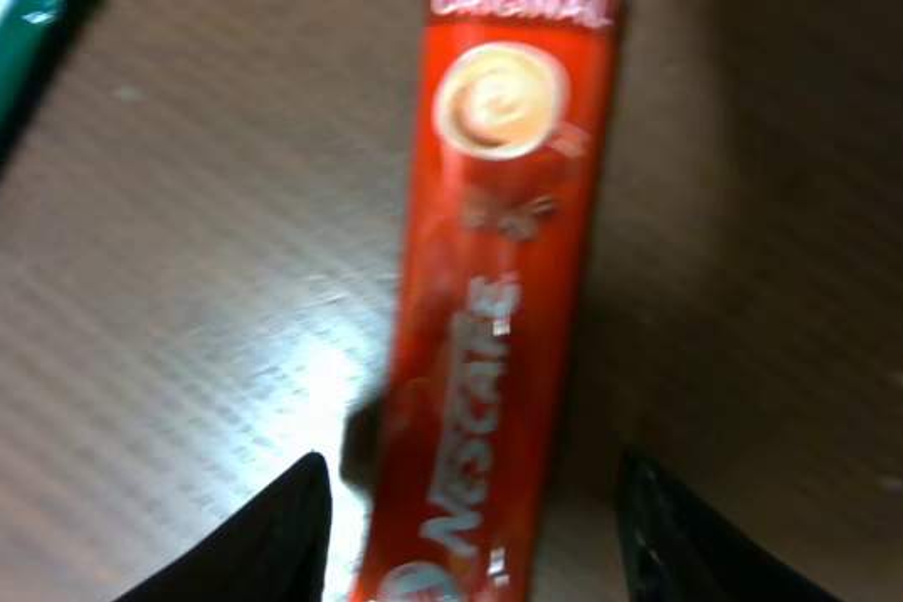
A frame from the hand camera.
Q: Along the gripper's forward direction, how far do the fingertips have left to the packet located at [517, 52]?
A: 0.6 inches.
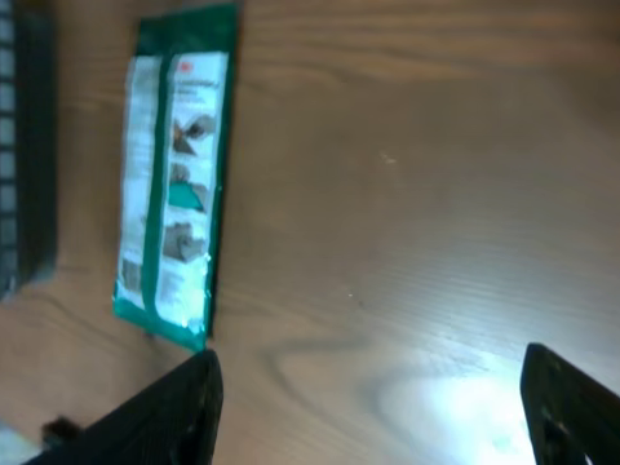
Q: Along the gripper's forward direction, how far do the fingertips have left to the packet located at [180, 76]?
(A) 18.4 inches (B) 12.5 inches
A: B
